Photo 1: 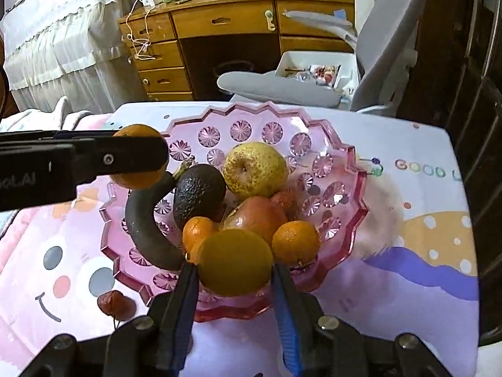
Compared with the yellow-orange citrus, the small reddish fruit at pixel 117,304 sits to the left in the photo.
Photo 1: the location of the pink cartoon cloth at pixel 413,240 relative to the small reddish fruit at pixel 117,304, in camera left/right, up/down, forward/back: 0.329 meters to the right, 0.065 meters up and 0.003 meters forward
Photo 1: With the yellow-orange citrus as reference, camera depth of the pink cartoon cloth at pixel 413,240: farther.
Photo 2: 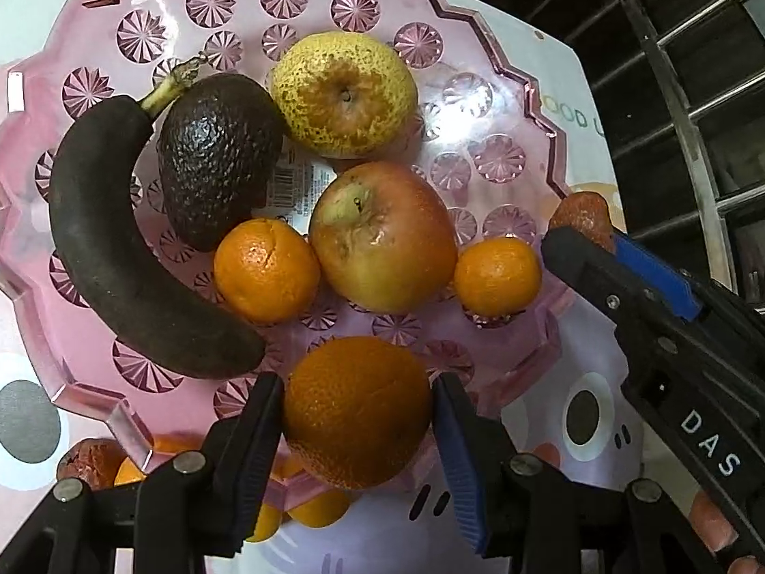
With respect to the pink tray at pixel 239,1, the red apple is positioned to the right in the frame.
